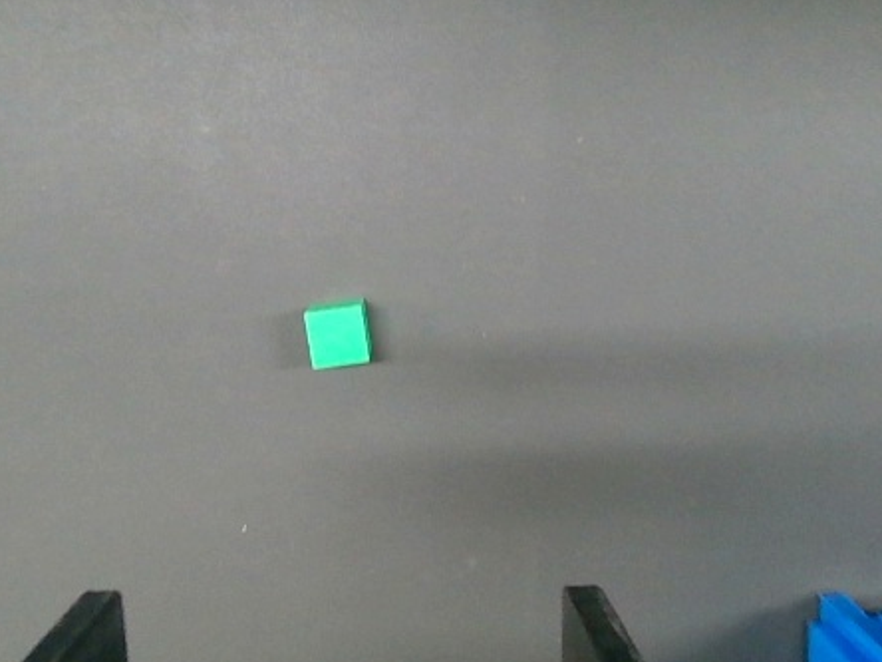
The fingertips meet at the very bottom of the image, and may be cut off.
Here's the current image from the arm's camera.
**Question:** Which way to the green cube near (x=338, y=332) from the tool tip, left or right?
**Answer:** left

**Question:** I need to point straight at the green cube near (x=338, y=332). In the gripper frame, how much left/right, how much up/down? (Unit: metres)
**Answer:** 0.02 m left; 0.05 m up

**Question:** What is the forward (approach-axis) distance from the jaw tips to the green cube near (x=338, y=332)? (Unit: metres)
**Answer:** about 0.31 m

